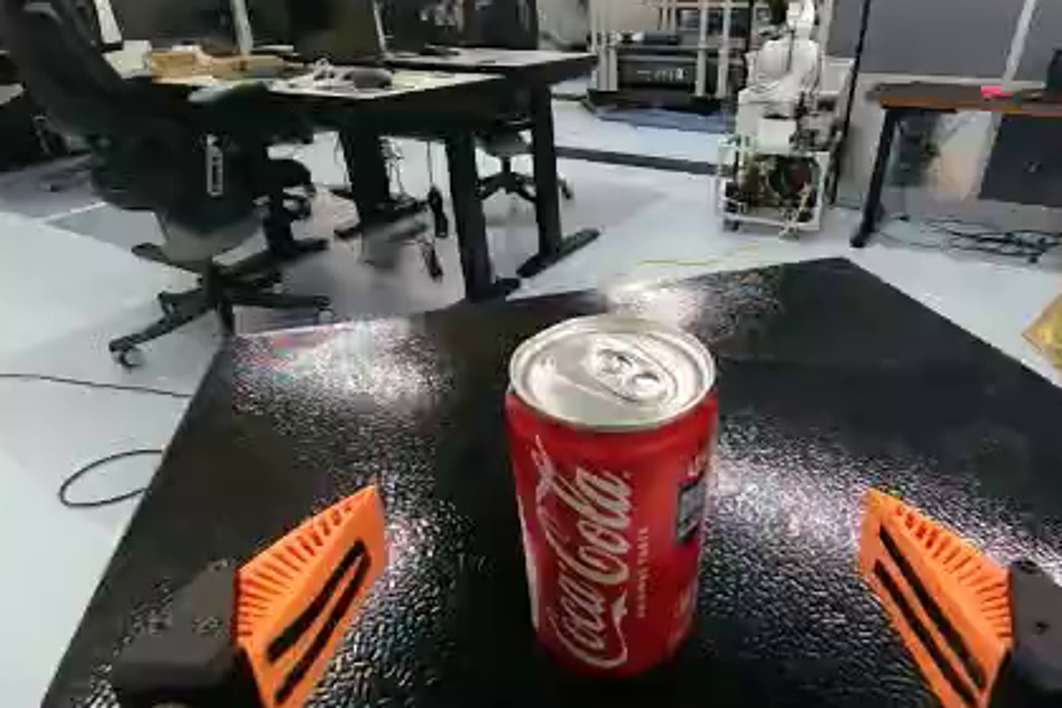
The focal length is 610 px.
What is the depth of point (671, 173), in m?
3.800
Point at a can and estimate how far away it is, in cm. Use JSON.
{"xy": [610, 393], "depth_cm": 15.5}
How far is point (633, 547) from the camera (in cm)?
16.5
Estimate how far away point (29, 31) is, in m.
1.355
